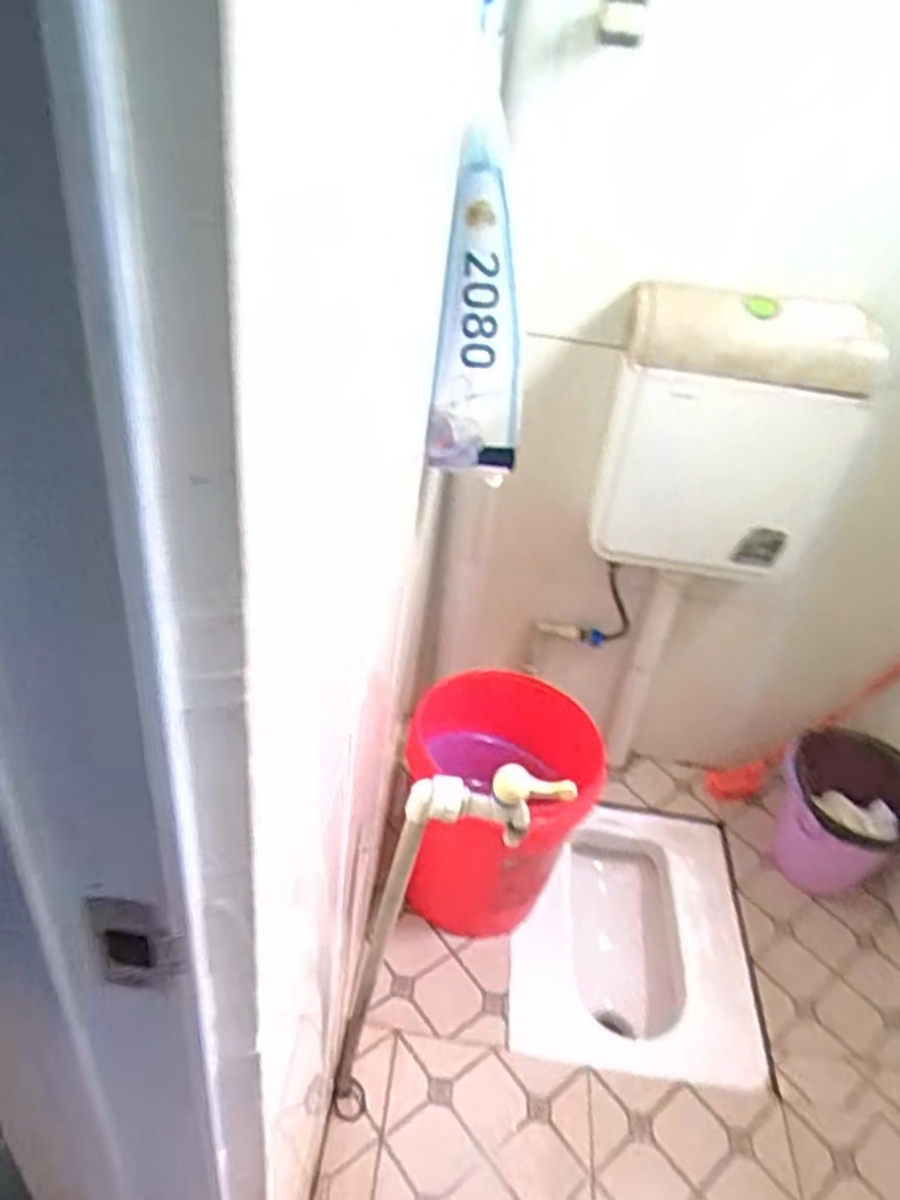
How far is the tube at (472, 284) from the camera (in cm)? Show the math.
Edge pixels: (484, 126), (455, 473)
Physical span ≈ 29.9 cm
Span in pixels = √((484 - 455)² + (473 - 126)²) = 348 px
Focal length ≈ 810 px
Distance from the camera = focal length × physical span / span in pixels = 810 × 29.9 / 348 = 69.6 cm
